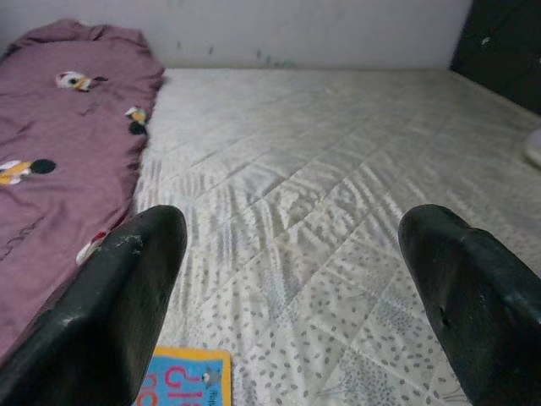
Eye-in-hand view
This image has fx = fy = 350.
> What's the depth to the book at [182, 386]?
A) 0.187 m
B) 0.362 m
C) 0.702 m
B
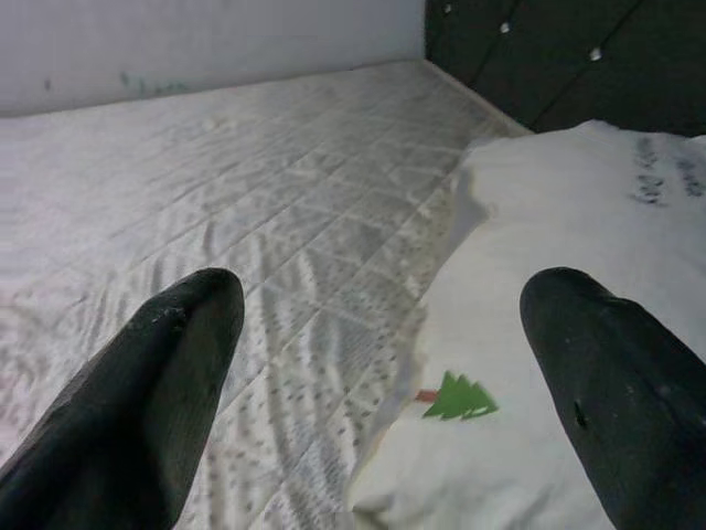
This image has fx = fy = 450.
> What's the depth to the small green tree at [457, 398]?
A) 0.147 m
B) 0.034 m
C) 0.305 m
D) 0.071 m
C
